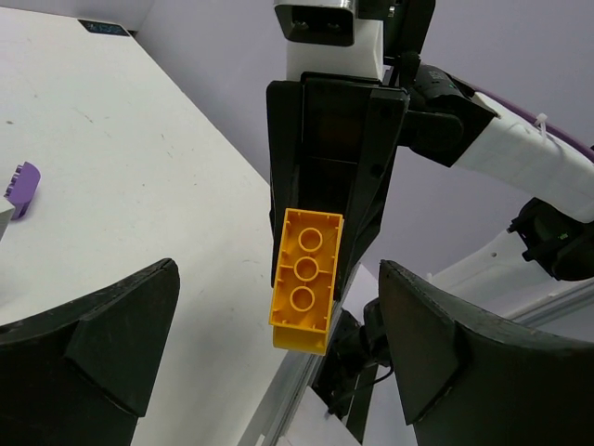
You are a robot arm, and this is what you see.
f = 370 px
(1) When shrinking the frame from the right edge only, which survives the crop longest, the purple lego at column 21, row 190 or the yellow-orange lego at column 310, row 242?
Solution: the purple lego
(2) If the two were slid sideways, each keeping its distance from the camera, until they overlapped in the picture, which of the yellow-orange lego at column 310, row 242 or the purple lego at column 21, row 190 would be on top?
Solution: the yellow-orange lego
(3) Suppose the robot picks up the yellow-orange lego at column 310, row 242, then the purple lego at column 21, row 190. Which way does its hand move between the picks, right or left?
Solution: left
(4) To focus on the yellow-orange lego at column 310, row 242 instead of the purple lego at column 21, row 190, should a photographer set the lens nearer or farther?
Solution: nearer
